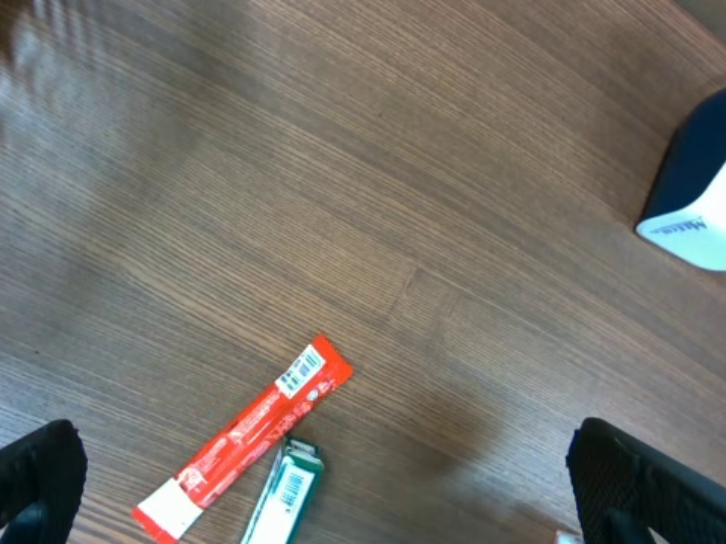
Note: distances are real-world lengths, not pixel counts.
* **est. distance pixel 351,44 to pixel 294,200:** 11.2 centimetres
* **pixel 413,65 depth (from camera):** 33.9 centimetres
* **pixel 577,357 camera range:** 37.5 centimetres
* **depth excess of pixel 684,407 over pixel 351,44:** 7.7 centimetres
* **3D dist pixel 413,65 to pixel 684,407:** 33.8 centimetres
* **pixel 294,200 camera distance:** 31.5 centimetres
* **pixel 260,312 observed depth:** 30.9 centimetres
